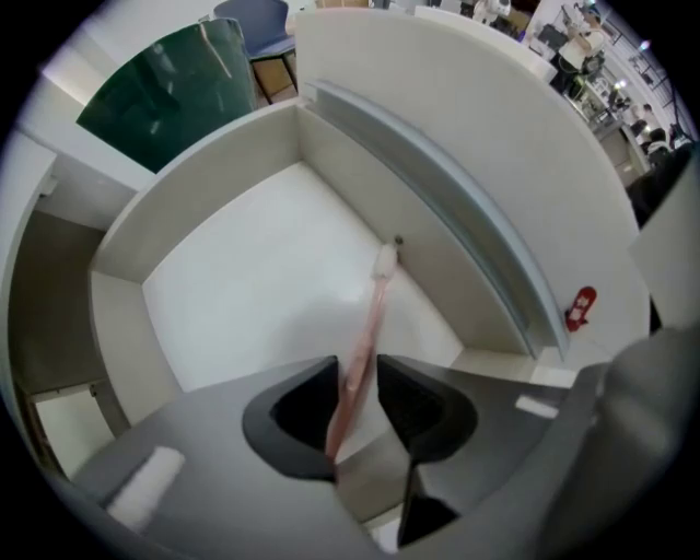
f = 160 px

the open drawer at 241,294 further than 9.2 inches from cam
no
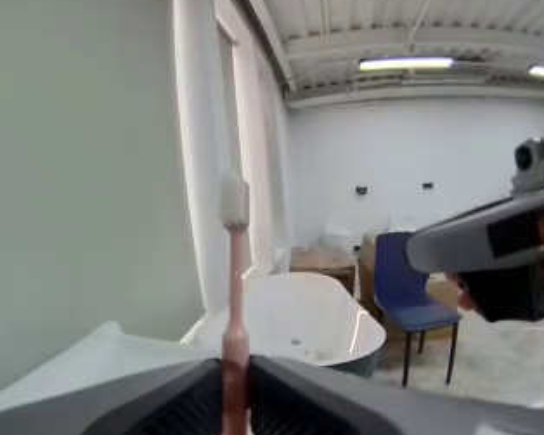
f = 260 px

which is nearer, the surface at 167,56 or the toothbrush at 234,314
the toothbrush at 234,314
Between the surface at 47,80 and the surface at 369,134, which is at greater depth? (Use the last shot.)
the surface at 369,134
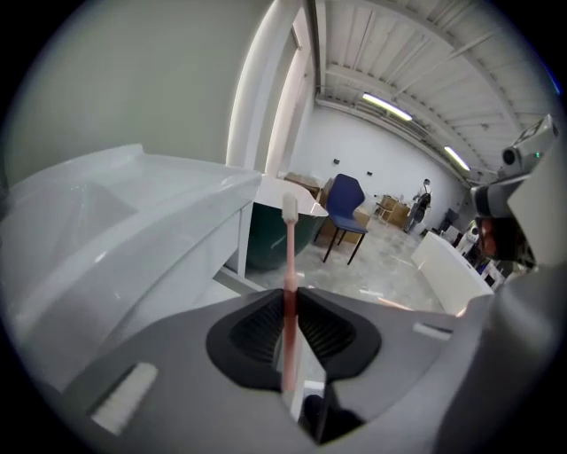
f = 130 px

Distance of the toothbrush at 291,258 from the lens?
about 4.5 inches
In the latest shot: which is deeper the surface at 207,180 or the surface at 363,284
the surface at 363,284
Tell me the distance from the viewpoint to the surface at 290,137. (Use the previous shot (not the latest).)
about 168.3 inches
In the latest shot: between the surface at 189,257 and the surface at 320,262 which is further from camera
the surface at 320,262
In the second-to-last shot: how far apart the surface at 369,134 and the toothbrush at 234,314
about 180.2 inches
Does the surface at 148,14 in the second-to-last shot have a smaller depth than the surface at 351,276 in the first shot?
no
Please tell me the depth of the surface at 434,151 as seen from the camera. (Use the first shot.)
about 2.5 inches
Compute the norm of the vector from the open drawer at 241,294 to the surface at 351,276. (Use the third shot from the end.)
about 3.1 inches
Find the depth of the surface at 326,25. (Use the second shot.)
about 101.9 inches
